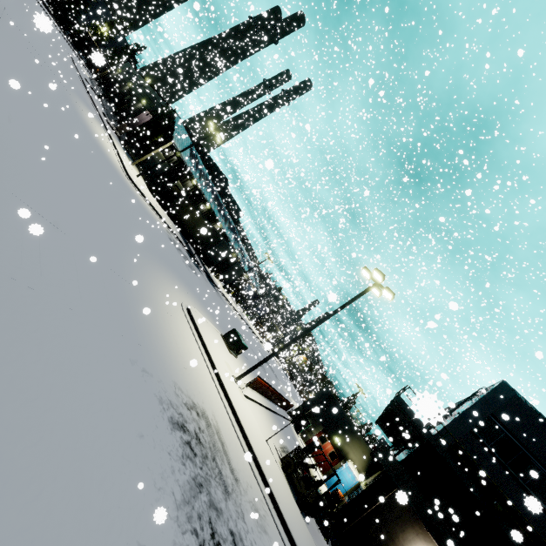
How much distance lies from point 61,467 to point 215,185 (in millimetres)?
45299

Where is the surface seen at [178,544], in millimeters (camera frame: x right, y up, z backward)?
(-1677, -4820, -4949)

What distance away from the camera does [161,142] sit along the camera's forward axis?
36.9m

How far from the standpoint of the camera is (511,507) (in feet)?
54.2

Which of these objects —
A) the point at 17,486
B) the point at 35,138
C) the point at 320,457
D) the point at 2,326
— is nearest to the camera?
the point at 17,486

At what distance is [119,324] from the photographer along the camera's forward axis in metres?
7.72

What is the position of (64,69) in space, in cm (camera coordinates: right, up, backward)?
(-2224, 2174, -2961)

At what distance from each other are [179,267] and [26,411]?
1894 centimetres

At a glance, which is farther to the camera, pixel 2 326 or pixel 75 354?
pixel 75 354

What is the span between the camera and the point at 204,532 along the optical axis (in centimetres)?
578

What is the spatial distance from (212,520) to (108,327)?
5.12m

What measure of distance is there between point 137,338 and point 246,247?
6498 cm

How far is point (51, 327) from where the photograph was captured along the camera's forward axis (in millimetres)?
5216

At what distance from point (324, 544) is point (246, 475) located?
7263mm

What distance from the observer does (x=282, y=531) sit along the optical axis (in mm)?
9423

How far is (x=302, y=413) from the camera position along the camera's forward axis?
27895 millimetres

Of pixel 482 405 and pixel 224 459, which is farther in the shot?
pixel 482 405

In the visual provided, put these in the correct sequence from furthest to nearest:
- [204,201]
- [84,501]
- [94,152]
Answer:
1. [204,201]
2. [94,152]
3. [84,501]

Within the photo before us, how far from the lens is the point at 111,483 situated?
4.40 metres

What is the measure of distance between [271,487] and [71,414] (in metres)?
8.73

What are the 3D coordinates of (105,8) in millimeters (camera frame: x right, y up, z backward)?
(-45565, 71984, -75476)

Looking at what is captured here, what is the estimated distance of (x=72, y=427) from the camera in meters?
4.37

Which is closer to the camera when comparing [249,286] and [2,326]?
[2,326]
